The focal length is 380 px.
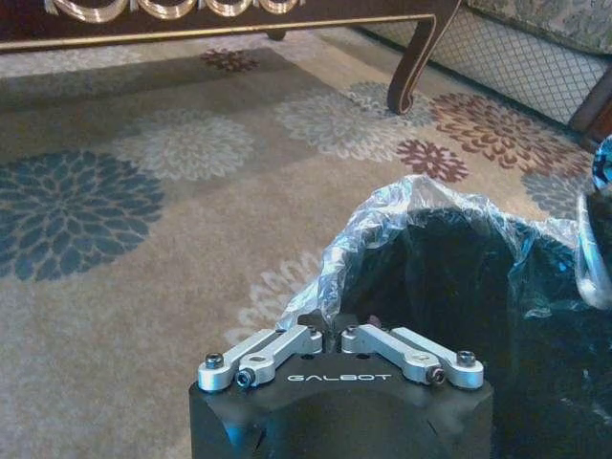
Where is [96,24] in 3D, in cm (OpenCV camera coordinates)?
(-30.5, -30.3, 53.7)

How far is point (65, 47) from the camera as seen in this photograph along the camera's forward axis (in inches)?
20.86

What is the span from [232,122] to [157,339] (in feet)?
2.24

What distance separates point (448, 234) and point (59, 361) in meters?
0.55

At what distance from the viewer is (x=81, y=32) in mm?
532

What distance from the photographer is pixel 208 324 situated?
60.3 cm

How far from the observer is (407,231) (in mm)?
247

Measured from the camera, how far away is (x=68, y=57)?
116.9 cm

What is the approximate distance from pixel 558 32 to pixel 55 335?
1622 millimetres

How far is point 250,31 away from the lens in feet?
2.31

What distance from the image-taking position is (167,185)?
82.4 centimetres

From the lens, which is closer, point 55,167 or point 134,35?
point 134,35

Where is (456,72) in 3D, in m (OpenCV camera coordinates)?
(0.662, -0.724, 1.670)

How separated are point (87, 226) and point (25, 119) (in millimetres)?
432

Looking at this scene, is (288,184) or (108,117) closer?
(288,184)

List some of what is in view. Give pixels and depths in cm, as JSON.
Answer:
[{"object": "crinkled liner", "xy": [402, 205], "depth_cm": 25.0}]

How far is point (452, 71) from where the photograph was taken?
5.496ft

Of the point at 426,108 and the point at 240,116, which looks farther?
the point at 426,108
